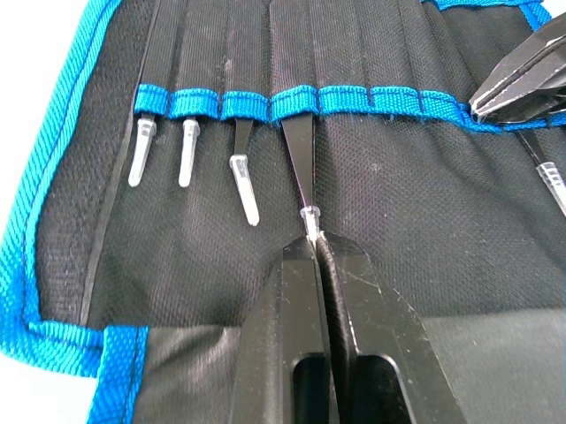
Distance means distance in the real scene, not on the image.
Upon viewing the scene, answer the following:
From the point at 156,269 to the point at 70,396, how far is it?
3.6cm

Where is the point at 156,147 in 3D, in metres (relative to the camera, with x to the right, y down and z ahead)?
(-0.041, -0.021, 0.113)

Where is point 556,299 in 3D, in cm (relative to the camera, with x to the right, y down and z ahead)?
(8.2, 2.7, 10.3)

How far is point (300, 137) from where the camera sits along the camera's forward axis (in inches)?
4.62

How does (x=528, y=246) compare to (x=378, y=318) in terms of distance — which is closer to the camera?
(x=378, y=318)

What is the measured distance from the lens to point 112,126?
11.1 centimetres

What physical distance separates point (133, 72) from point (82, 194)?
0.051 m

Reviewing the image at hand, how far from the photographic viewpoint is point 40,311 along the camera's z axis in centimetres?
8.5

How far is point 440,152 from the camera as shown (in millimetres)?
124

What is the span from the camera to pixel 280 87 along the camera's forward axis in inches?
4.93

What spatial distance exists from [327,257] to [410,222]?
3.9 cm

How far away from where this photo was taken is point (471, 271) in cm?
10.4

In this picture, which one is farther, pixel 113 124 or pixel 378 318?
pixel 113 124

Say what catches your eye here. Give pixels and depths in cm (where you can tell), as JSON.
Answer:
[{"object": "blue webbing band", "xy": [354, 102]}, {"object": "slim black metal tweezer", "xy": [300, 155], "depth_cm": 11.4}]

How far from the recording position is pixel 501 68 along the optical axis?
0.133m

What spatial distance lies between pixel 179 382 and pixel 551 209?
0.427 ft

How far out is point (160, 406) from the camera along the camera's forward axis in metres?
0.078

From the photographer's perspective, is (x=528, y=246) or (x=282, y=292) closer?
(x=282, y=292)
